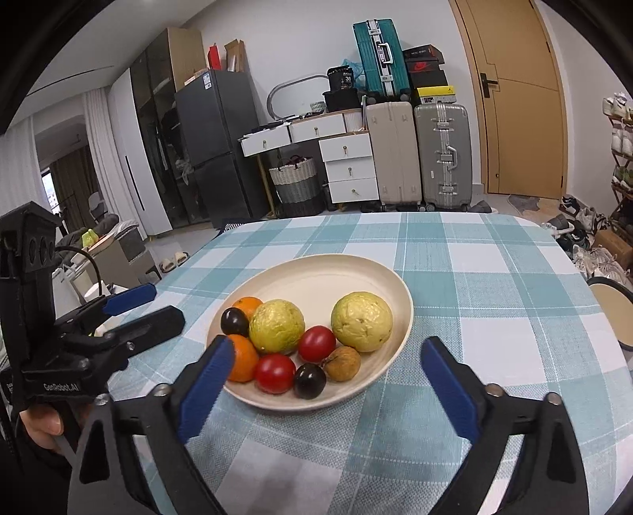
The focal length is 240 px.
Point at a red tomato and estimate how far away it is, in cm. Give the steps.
Location: (317, 342)
Edge pixels: (302, 358), (330, 330)
Apparent size = sqrt((330 - 302)^2 + (358 - 330)^2) = 40 px
Real size: about 3.3 cm
Depth = focal length * real size / apparent size = 240 * 3.3 / 40 = 19.8 cm
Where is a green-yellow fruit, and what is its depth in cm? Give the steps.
Location: (361, 321)
Edge pixels: (333, 308), (390, 333)
Apparent size = sqrt((390 - 333)^2 + (333 - 308)^2) = 62 px
Real size: about 4.9 cm
Depth = focal length * real size / apparent size = 240 * 4.9 / 62 = 19.0 cm
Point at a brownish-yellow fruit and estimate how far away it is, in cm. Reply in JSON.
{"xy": [341, 365], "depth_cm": 17.1}
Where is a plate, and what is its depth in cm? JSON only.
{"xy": [313, 283], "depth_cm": 30.1}
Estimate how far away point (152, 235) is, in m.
2.949
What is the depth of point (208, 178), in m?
2.057
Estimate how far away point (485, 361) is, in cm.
16.6
